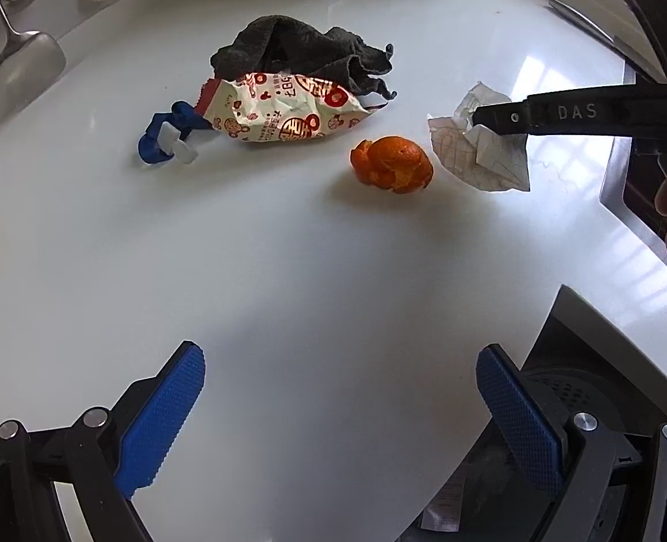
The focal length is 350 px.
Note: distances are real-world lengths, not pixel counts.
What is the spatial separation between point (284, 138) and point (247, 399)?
6.16 inches

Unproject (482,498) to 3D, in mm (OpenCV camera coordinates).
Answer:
(204, 324, 387)

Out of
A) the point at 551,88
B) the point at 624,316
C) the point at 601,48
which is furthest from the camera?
the point at 601,48

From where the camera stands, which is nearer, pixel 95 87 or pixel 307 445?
pixel 307 445

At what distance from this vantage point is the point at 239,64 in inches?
7.74

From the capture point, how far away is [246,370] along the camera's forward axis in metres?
0.18

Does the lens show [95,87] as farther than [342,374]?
Yes

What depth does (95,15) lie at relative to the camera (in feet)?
0.96

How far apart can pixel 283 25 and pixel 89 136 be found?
20.1 centimetres

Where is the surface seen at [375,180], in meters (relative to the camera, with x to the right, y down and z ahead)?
(0.026, -0.054, 0.207)

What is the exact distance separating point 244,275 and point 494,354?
14.1 cm

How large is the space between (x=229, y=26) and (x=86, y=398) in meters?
0.38

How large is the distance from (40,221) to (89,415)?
0.24 metres

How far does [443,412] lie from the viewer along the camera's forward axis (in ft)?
0.55

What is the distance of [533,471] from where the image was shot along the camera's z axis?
0.07 meters

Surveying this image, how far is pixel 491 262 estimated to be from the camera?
20.0cm

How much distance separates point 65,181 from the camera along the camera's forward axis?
0.745 feet

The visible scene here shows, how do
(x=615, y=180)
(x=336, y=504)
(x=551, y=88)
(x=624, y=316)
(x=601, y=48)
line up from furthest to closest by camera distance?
(x=601, y=48) > (x=551, y=88) > (x=615, y=180) > (x=624, y=316) > (x=336, y=504)

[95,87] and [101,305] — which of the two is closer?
[101,305]

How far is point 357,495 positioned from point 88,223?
0.25 meters

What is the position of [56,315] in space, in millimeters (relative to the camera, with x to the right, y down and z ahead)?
(-188, 34, 183)

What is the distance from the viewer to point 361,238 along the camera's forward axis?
0.21 meters

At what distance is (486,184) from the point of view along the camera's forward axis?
193mm
